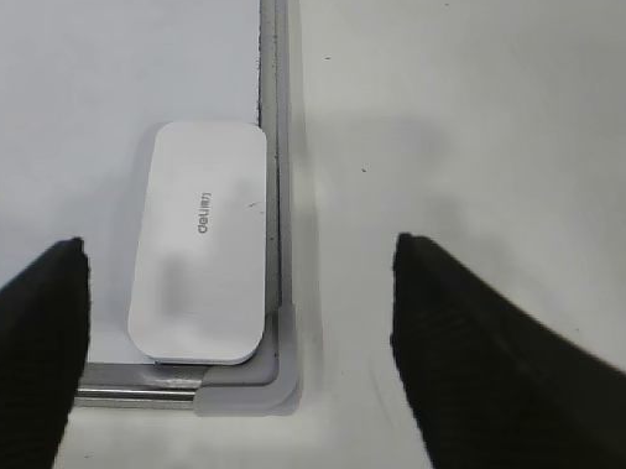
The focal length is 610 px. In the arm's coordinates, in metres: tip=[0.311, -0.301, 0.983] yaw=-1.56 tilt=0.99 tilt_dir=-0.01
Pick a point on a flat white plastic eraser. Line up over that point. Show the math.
Flat white plastic eraser: at (202, 243)
Spot straight below the gripper: (219, 420)
Offset right in the image ≈ -0.009 m
Offset up in the image ≈ 0.072 m
Image right, in the arm's axes = (cos(yaw), sin(yaw)) = (cos(-1.56), sin(-1.56)) = (0.011, -1.000)
Image up, in the arm's axes = (-sin(yaw), cos(yaw)) = (1.000, 0.011)
Move = offset right × image right + offset up × image up = -0.009 × (0.011, -1.000) + 0.072 × (1.000, 0.011) = (0.072, 0.010) m
Target = tip + move = (0.311, -0.301) + (0.072, 0.010) = (0.383, -0.291) m
Distance to move = √(0.072² + 0.010²) = 0.073 m
Lined up before moving (within 0.02 m)? 0.073 ≥ 0.02, so no
